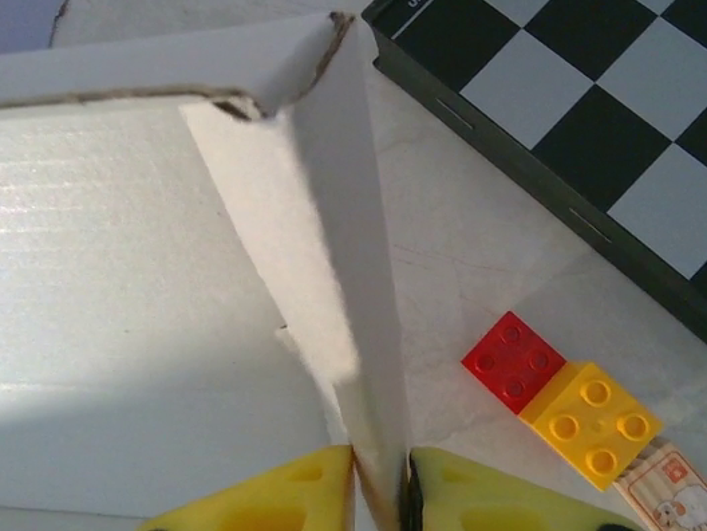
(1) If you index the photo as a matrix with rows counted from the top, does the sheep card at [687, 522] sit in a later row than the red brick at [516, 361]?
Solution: Yes.
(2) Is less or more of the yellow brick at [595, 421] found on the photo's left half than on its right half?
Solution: Less.
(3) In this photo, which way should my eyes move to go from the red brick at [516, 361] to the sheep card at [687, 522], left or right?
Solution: Right.
